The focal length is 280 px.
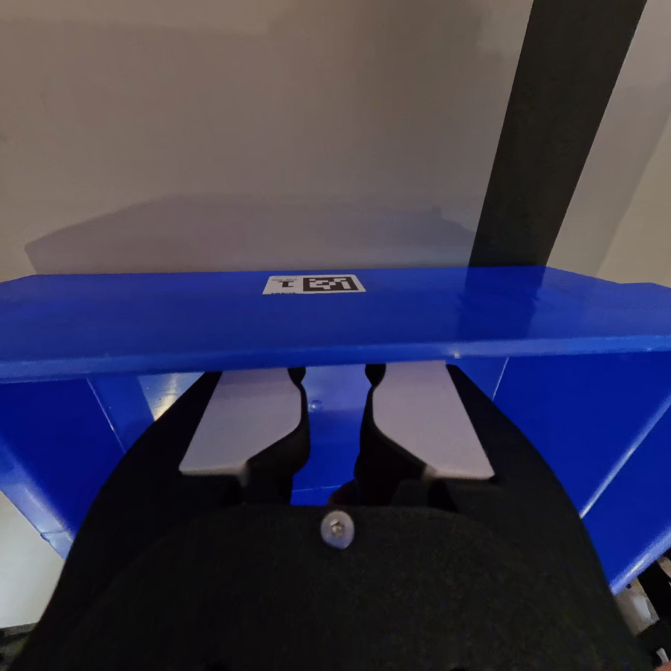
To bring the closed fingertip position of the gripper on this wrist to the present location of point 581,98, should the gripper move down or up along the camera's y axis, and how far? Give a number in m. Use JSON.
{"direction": "up", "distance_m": 0.096}

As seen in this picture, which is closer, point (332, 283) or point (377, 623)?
point (377, 623)

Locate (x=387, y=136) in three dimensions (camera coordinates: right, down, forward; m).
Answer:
(0.023, -0.089, 0.125)

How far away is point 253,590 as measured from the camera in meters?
0.042

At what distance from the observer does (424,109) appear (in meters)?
0.122

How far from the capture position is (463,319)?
0.072 metres

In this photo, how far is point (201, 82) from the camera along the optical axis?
0.360ft

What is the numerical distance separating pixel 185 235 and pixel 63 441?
12.4 centimetres

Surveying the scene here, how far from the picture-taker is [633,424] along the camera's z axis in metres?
0.123

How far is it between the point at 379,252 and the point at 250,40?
0.318 feet

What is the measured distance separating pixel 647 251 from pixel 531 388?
104 millimetres

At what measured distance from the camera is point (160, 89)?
11.0cm

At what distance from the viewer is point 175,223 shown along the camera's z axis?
0.133 metres

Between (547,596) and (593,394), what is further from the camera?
(593,394)

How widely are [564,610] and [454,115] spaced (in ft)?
0.531

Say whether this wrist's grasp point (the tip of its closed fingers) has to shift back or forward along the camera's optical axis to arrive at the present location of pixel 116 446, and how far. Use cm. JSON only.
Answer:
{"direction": "forward", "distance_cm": 4.0}

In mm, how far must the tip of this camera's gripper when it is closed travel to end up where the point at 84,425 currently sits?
156

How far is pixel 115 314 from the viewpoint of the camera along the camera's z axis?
0.248 ft

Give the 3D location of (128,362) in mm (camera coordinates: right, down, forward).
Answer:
(-38, 5, 52)

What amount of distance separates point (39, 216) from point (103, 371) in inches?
5.09

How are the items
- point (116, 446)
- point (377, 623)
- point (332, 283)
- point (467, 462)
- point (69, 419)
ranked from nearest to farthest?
point (377, 623)
point (467, 462)
point (332, 283)
point (69, 419)
point (116, 446)

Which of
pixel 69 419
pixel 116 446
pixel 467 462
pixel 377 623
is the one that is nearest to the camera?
pixel 377 623

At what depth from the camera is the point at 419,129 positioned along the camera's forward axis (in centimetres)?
12.5

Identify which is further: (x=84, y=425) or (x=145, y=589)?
(x=84, y=425)

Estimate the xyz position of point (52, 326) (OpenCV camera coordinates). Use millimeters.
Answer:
(-66, -2, 66)

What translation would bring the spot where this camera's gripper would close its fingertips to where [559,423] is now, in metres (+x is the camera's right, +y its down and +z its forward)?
(0.124, 0.059, 0.013)
